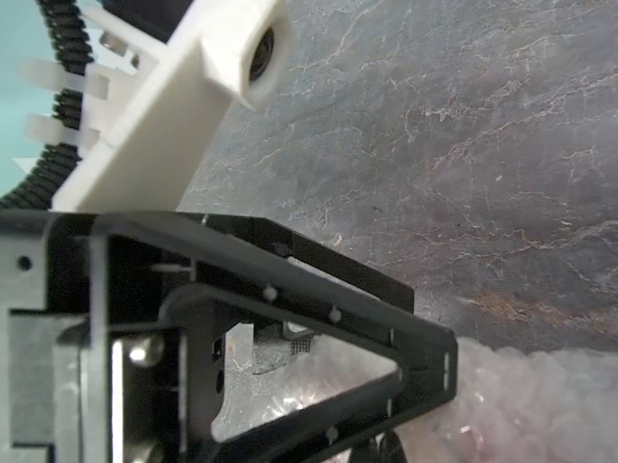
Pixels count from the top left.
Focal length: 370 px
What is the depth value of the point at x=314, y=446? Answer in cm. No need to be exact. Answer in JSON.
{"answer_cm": 8}
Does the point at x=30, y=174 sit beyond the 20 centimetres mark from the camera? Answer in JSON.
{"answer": false}
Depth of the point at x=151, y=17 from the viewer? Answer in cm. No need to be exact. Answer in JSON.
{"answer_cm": 12}
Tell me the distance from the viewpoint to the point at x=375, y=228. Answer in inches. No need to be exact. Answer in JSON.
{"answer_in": 10}
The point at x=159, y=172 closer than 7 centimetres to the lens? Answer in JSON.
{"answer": false}
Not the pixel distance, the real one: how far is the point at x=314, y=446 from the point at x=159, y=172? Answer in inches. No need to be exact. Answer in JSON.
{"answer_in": 4}
